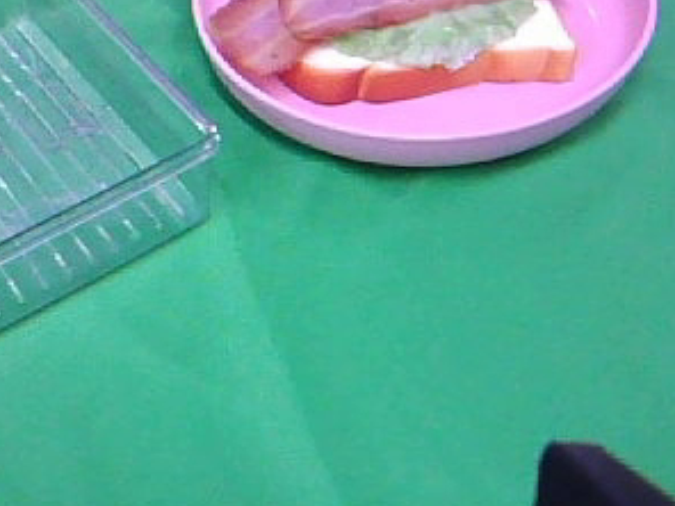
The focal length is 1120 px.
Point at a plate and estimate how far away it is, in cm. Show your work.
Pixel: (489, 121)
Edge pixels: (192, 10), (655, 10)
Apparent size = 655 - 192 = 463 px
True size ≈ 20.8 cm
Depth = focal length * true size / apparent size = 1120 * 20.8 / 463 = 50.3 cm
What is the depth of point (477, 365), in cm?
42.3
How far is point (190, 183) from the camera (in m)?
0.45
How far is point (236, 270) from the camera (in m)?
0.46
